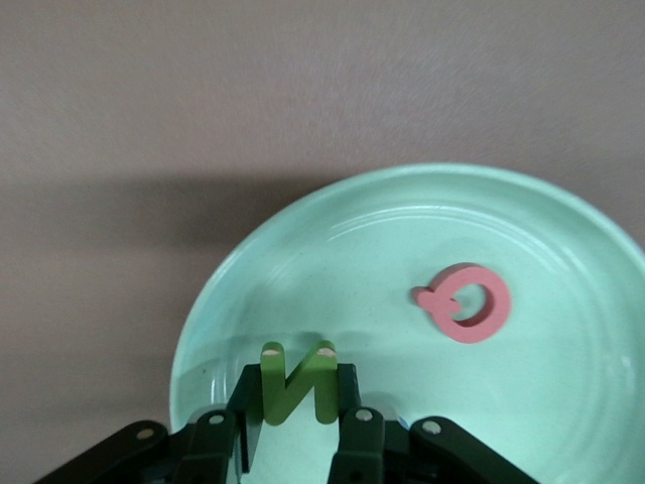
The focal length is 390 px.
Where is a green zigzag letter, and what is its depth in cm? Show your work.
Pixel: (314, 372)
Edge pixels: (262, 383), (337, 382)
Size in pixels = √((337 - 262)² + (383 - 382)²) = 75 px
Actual size ≈ 2.8 cm
Depth = focal length · actual size / size in pixels = 390 · 2.8 / 75 = 14.6 cm
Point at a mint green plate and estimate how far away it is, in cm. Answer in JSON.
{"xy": [549, 390], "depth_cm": 17.1}
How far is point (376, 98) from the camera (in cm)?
14.8
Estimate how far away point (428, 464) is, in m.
0.101
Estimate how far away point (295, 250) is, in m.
0.155
